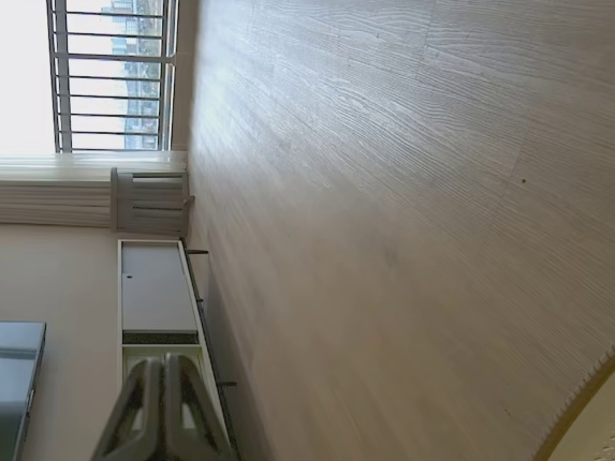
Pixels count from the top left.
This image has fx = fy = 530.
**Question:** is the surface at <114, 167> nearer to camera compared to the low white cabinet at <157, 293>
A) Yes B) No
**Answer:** B

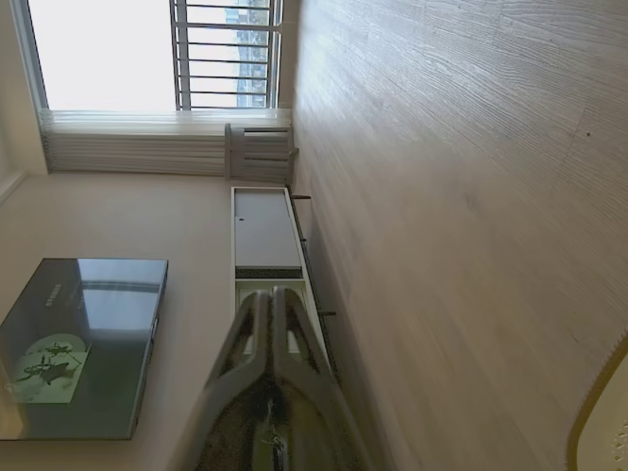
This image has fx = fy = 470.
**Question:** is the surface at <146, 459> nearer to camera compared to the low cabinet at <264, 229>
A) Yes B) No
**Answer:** A

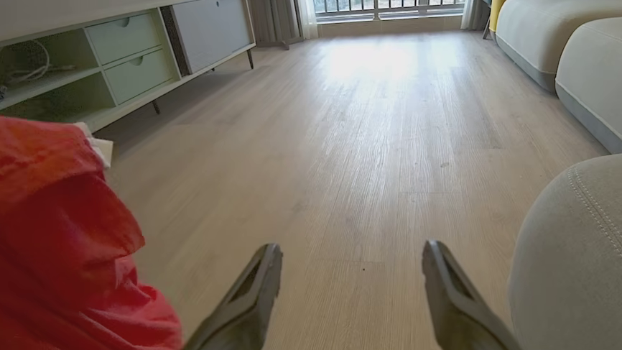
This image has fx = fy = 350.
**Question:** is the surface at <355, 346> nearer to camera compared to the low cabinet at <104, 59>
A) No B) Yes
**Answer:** B

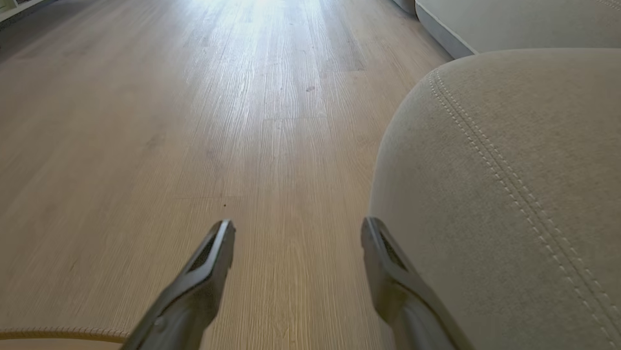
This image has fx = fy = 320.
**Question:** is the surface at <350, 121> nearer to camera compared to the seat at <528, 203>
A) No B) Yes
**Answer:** A

